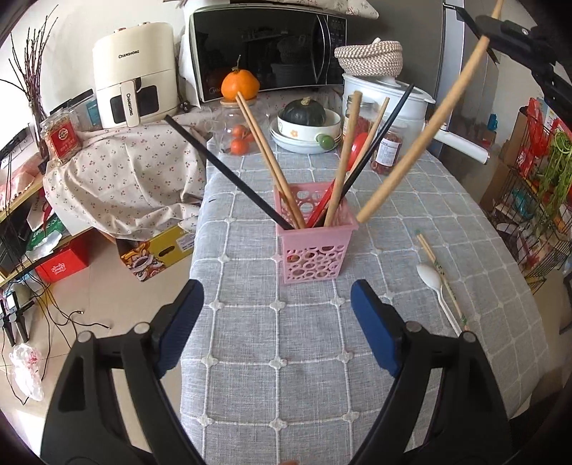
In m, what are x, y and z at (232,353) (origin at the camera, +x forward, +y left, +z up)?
(0.204, 0.046, -0.138)

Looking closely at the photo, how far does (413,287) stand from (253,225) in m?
0.252

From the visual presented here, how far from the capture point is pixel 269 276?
275 mm

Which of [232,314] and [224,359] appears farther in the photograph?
[232,314]

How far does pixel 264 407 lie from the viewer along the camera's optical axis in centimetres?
16.1

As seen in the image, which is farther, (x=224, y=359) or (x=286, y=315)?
(x=286, y=315)

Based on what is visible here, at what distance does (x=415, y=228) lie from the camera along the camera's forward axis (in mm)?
324

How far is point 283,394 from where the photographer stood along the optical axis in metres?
0.172

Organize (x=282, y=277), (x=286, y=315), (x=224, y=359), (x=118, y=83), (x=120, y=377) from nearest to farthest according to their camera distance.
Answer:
1. (x=224, y=359)
2. (x=286, y=315)
3. (x=282, y=277)
4. (x=118, y=83)
5. (x=120, y=377)

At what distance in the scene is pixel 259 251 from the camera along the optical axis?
0.302 m

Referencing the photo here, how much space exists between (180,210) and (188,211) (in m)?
0.025

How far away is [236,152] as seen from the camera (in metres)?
0.474

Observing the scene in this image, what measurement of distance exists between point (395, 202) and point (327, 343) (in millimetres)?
286

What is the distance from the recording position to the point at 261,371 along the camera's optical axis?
19.1cm

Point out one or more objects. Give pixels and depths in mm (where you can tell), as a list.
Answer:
- grey tablecloth (286, 375): 187 mm
- wooden stick (422, 142)
- white spoon (431, 275): 244 mm
- pink holder (315, 246): 218 mm
- red utensil (357, 150)

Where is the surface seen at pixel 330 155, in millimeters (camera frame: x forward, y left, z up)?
(480, -126, 161)

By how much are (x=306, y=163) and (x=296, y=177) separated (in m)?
0.058

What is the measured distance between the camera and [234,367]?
19.3 cm
